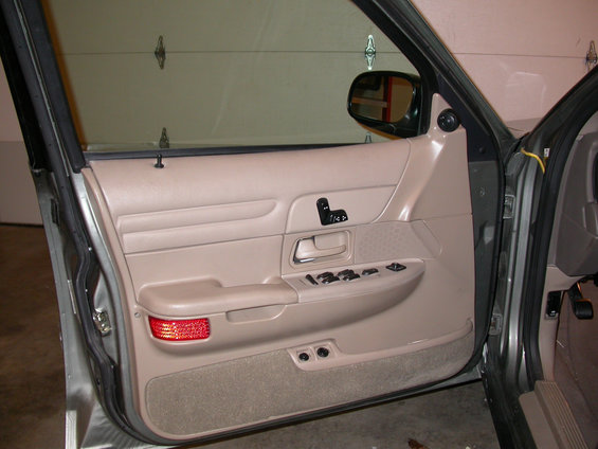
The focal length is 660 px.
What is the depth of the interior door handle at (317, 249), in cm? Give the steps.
Edge pixels: (293, 252), (348, 241)
True size ~ 13.4 cm
Size in the image = sqrt((348 - 293)**2 + (252 - 241)**2) = 56 px
Depth = focal length * true size / size in the image = 660 * 13.4 / 56 = 157.9 cm
